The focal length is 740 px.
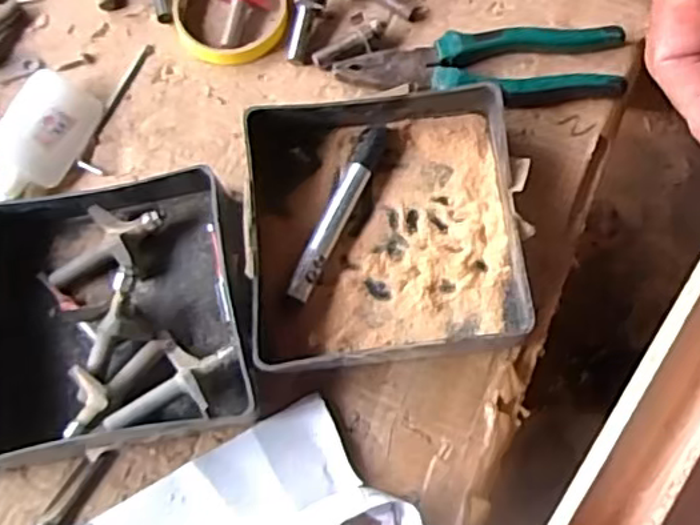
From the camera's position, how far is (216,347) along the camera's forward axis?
1.563ft

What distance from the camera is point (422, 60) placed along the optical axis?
513 mm

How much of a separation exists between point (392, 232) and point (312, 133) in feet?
0.284

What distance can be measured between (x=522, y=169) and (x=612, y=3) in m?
0.170

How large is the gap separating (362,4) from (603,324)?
816mm

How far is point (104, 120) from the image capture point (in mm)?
524

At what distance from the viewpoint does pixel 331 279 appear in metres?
0.484

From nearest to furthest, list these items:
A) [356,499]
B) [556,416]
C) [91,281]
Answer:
[356,499], [91,281], [556,416]

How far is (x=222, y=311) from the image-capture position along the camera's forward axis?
1.572ft

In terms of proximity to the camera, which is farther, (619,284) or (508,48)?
(619,284)

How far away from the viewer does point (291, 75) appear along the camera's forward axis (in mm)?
531

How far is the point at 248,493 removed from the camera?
1.483 ft

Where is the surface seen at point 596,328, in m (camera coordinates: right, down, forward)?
(0.400, 0.107, 1.189)

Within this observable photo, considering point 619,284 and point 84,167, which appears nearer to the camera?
point 84,167

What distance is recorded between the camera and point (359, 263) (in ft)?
1.598

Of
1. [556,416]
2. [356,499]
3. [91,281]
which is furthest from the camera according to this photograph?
[556,416]

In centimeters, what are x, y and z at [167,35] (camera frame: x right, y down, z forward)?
(-13.2, -16.5, 54.0)

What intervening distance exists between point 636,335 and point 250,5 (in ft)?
2.853

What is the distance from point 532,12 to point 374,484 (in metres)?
0.348

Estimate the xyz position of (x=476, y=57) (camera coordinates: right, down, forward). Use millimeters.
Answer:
(89, -144, 519)

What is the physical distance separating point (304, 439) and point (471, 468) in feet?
0.343

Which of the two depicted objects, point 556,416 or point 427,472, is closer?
point 427,472

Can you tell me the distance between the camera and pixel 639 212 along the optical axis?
4.022ft
